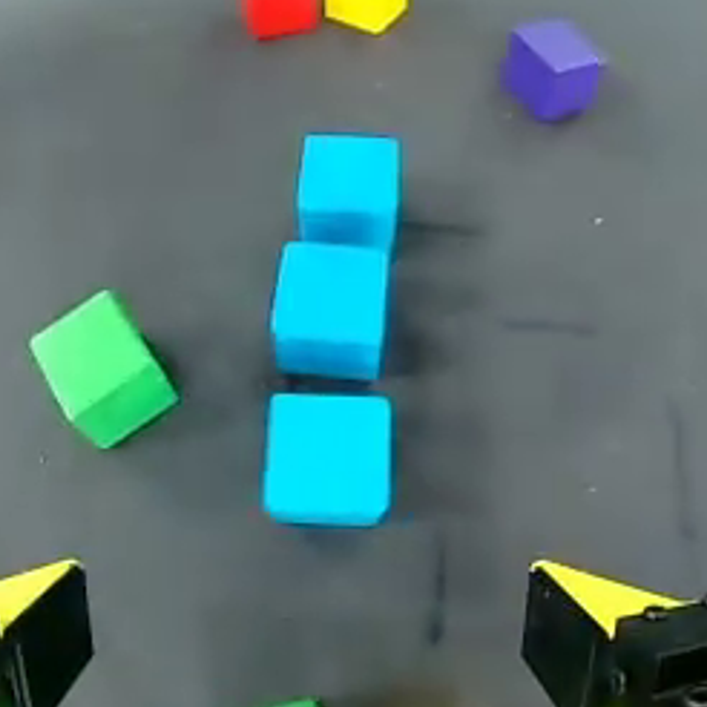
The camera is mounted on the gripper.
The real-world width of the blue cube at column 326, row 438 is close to 3.1cm.
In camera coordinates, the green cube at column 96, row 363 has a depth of 16.1cm.
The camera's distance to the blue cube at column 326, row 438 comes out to 15.1cm.
